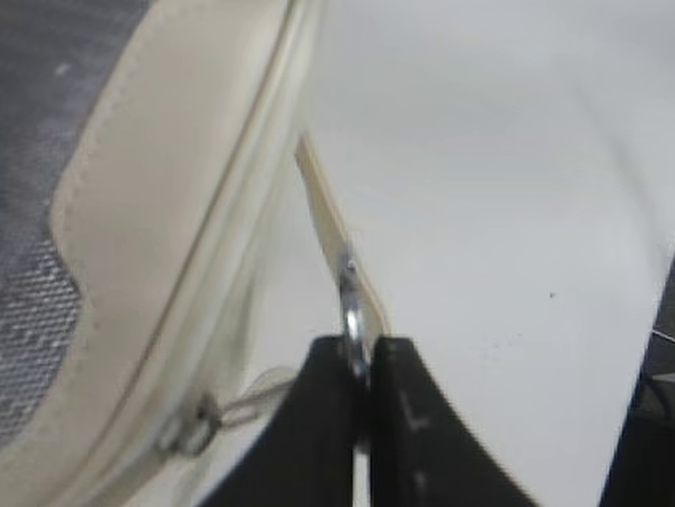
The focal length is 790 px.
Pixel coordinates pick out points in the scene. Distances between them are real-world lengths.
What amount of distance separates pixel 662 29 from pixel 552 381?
6.13 inches

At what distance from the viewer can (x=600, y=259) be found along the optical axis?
0.934ft

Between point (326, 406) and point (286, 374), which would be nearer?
point (326, 406)

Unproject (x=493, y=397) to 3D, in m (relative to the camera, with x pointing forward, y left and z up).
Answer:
(0.267, -0.051, -0.047)

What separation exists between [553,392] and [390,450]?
19.3 cm

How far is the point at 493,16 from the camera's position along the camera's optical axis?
314 mm

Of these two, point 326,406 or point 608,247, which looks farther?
point 608,247

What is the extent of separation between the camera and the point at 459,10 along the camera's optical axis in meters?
0.313

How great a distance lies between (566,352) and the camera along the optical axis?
27.3cm

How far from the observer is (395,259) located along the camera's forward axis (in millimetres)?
278

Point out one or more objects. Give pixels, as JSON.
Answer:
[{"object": "grey mesh lid panel", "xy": [10, 127]}, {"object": "zipper", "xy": [191, 425]}]

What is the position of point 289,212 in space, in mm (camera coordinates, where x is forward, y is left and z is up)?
(282, 17, 15)

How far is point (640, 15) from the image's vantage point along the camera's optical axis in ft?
1.049

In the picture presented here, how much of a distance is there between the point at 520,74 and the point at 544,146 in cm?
3.2

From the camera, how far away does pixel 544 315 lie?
10.90 inches

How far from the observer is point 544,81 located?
0.306m

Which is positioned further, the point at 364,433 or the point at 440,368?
the point at 440,368

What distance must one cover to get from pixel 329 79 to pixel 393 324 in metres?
0.097
